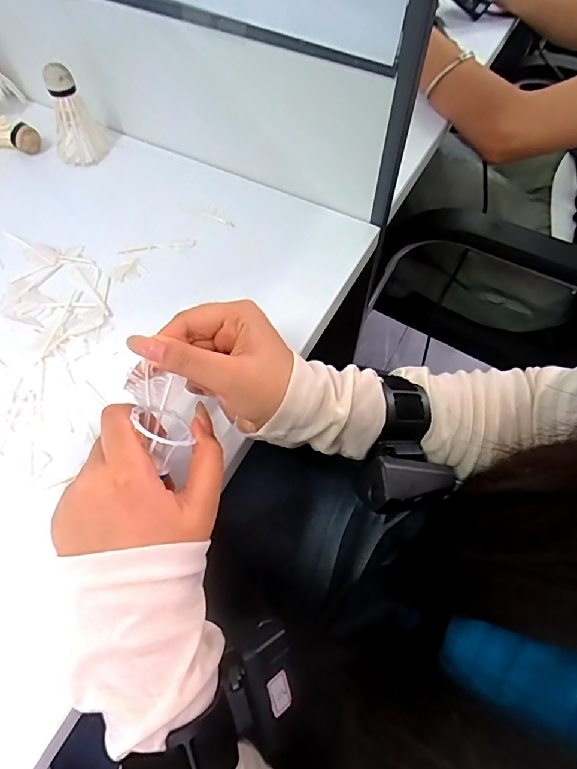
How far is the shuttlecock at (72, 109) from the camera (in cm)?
46.3
